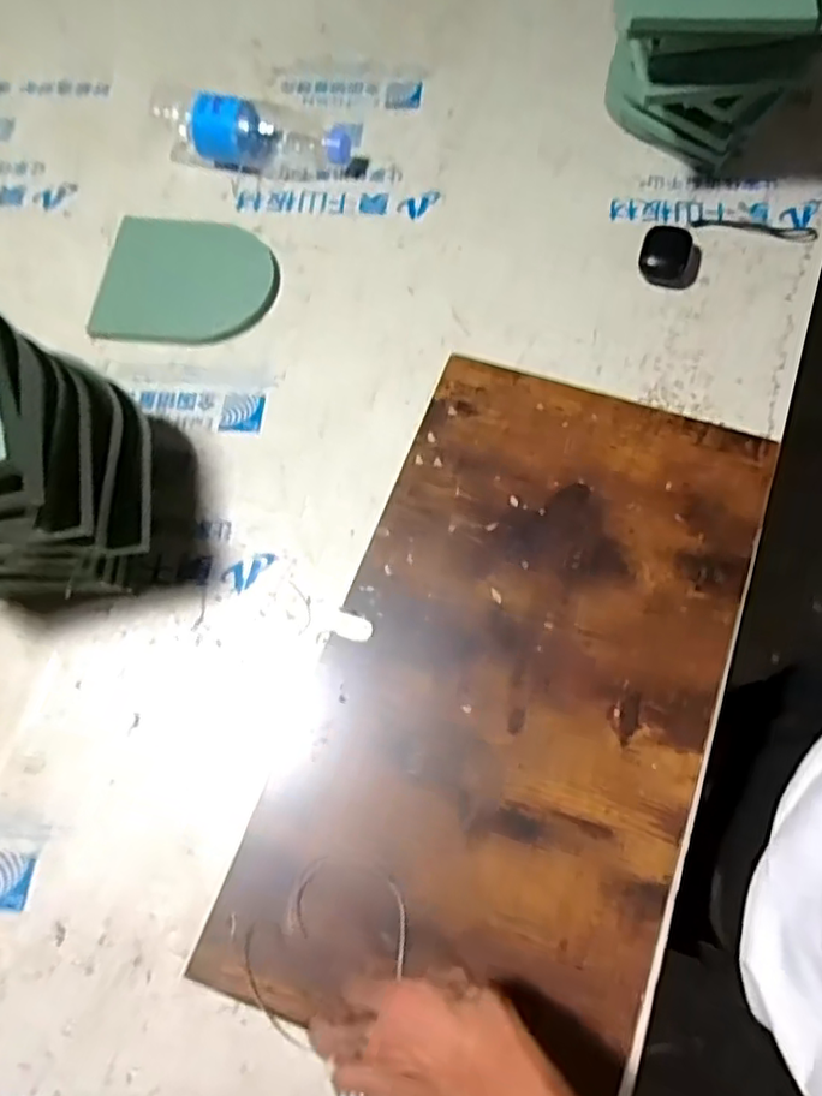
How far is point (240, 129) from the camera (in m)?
0.784
